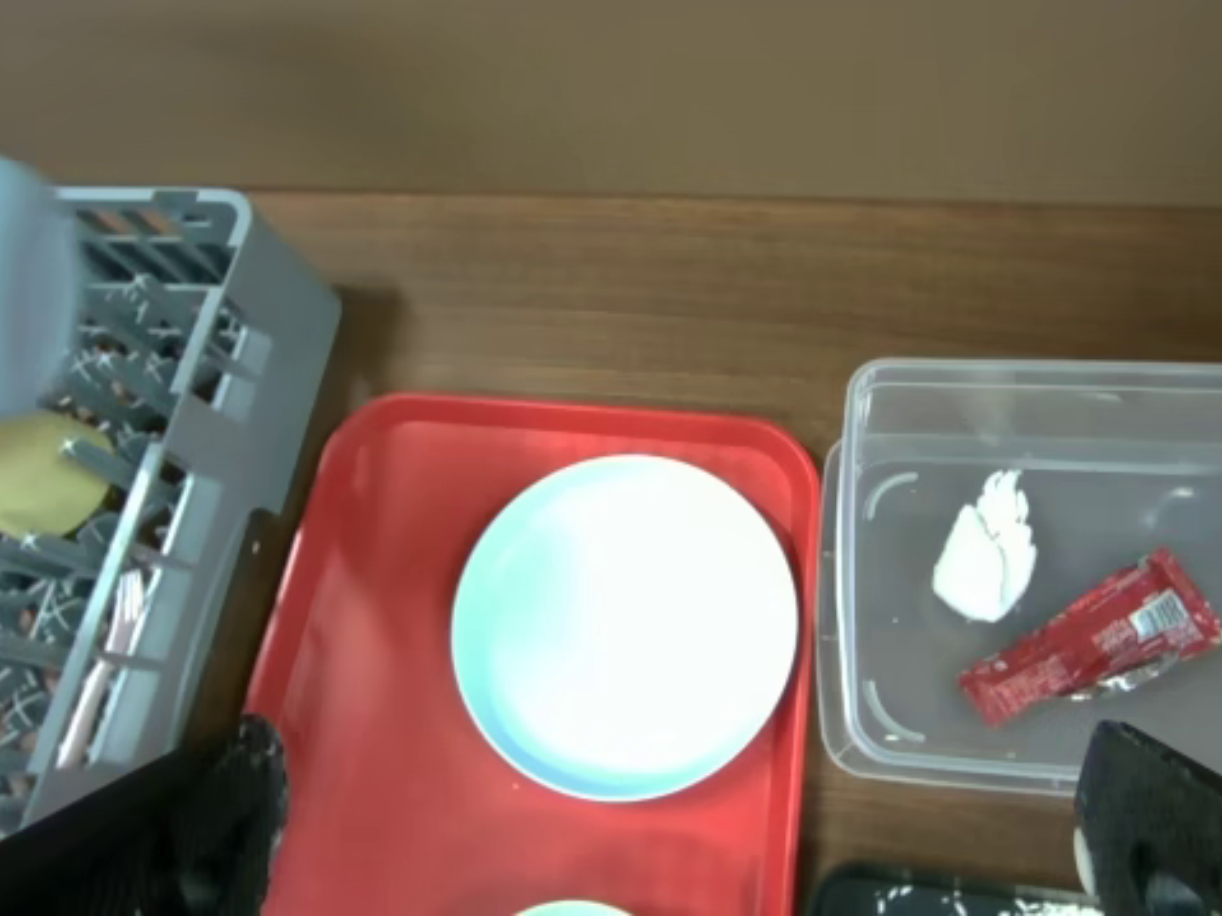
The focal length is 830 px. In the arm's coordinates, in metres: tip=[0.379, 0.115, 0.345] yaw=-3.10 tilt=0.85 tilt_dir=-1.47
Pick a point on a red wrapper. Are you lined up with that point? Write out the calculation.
Red wrapper: at (1139, 621)
Going straight down, the gripper lands at: (729, 811)
Error right in the image ≈ 0.208 m
Error up in the image ≈ 0.089 m
Image right, in the arm's axes = (cos(yaw), sin(yaw)) = (cos(-3.10), sin(-3.10)) = (-0.999, -0.042)
Image up, in the arm's axes = (-sin(yaw), cos(yaw)) = (0.042, -0.999)
Move = error right × image right + error up × image up = 0.208 × (-0.999, -0.042) + 0.089 × (0.042, -0.999) = (-0.204, -0.098) m
Goal = tip + move = (0.379, 0.115) + (-0.204, -0.098) = (0.175, 0.017) m
Distance to move = √((-0.204)² + (-0.098)²) = 0.226 m
Lined up (within 0.02 m)? 0.226 ≥ 0.02, so no
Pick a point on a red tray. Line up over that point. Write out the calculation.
Red tray: at (424, 830)
Going straight down, the gripper lands at: (729, 811)
Error right in the image ≈ -0.158 m
Error up in the image ≈ -0.011 m
Image right, in the arm's axes = (cos(yaw), sin(yaw)) = (cos(-3.10), sin(-3.10)) = (-0.999, -0.042)
Image up, in the arm's axes = (-sin(yaw), cos(yaw)) = (0.042, -0.999)
Move = error right × image right + error up × image up = -0.158 × (-0.999, -0.042) + (-0.011) × (0.042, -0.999) = (0.157, 0.018) m
Goal = tip + move = (0.379, 0.115) + (0.157, 0.018) = (0.536, 0.133) m
Distance to move = √(0.157² + 0.018²) = 0.158 m
Lined up already (within 0.02 m)? 0.158 ≥ 0.02, so no
